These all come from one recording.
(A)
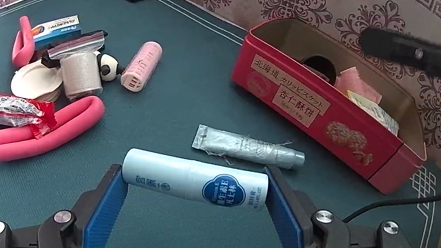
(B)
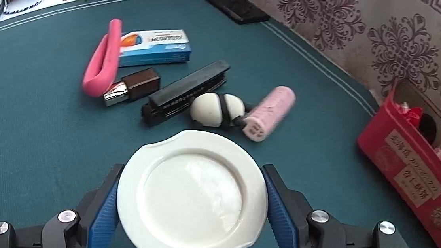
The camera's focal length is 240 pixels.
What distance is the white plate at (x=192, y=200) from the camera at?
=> About 9.9 centimetres.
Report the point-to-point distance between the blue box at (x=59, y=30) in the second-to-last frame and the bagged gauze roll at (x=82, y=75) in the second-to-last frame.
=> roughly 13.6 centimetres
